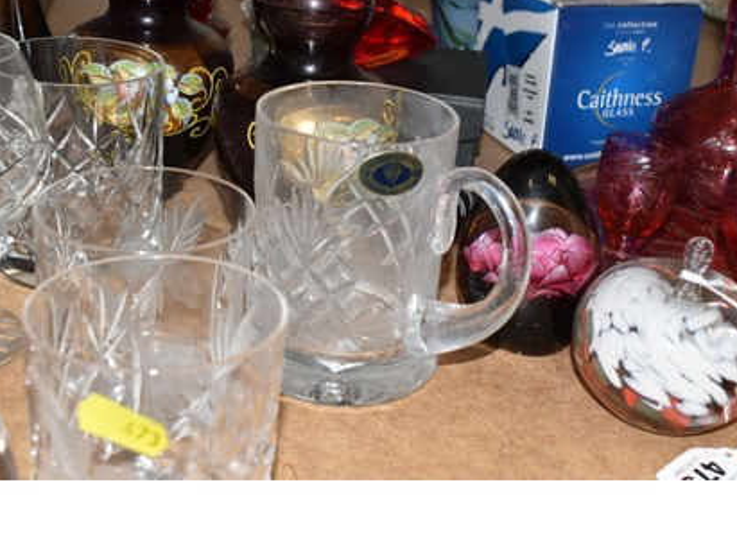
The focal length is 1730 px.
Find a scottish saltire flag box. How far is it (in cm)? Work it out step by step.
Pixel: (580, 60)
Opposite edges: (488, 74), (698, 40)
Size in pixels = √((698 - 488)² + (74 - 40)²) = 213 px
Real size ≈ 12.7 cm
Depth = focal length · real size / size in pixels = 1730 · 12.7 / 213 = 103.2 cm
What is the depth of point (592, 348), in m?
0.786
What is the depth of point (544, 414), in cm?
79.6
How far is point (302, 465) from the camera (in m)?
0.754
